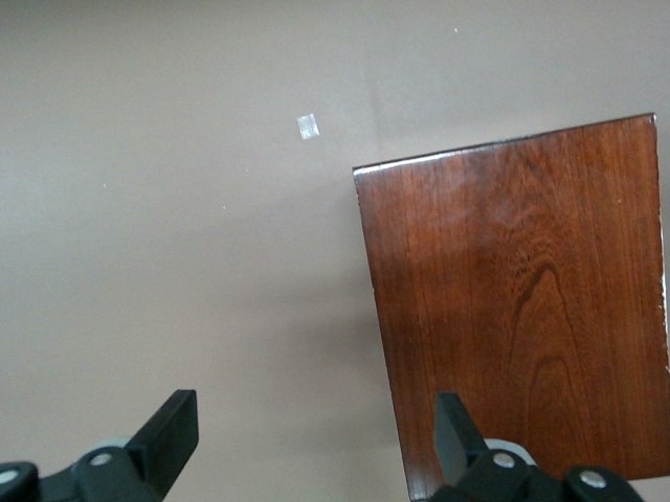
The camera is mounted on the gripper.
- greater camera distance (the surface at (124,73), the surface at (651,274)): surface at (124,73)
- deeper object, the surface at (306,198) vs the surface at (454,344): surface at (306,198)
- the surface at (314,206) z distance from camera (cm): 57.5
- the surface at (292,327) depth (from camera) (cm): 60.8
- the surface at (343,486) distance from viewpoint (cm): 64.7
